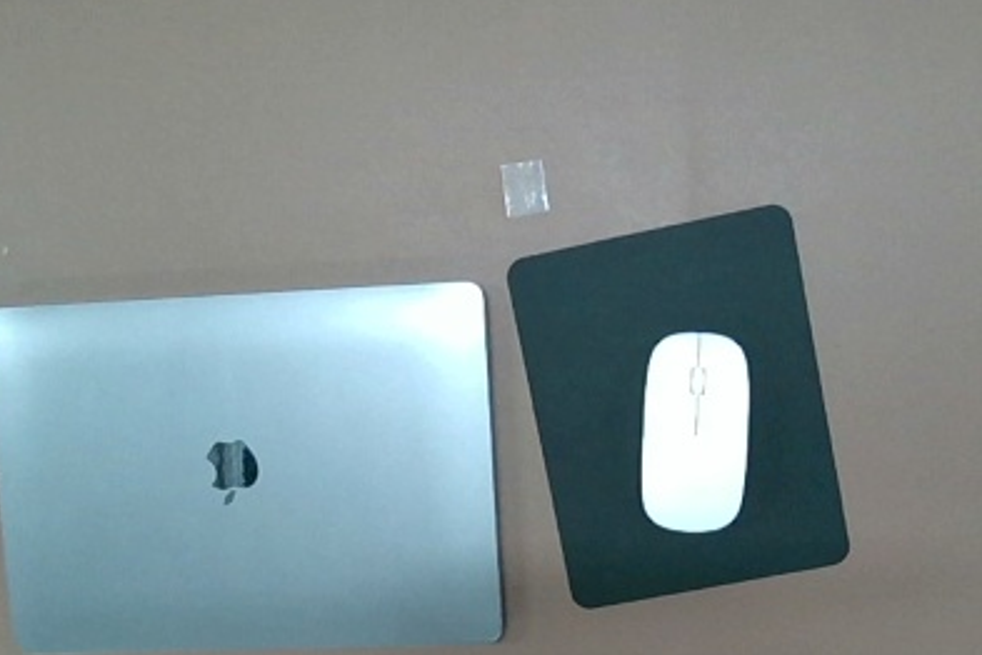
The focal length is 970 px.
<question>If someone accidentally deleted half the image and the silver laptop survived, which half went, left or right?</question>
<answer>right</answer>
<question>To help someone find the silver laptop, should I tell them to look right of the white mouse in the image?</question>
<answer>no</answer>
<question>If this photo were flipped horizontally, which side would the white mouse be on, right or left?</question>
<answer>left</answer>
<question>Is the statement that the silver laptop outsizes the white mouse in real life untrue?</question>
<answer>no</answer>
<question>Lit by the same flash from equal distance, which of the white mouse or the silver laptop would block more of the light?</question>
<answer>the silver laptop</answer>
